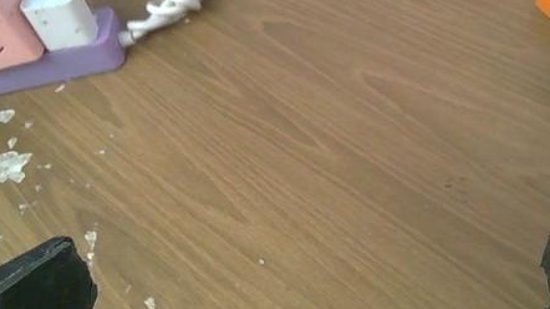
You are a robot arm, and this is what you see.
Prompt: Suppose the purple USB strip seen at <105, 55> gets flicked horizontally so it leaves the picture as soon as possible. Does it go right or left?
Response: left

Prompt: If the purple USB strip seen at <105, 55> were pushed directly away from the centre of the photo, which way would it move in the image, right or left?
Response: left

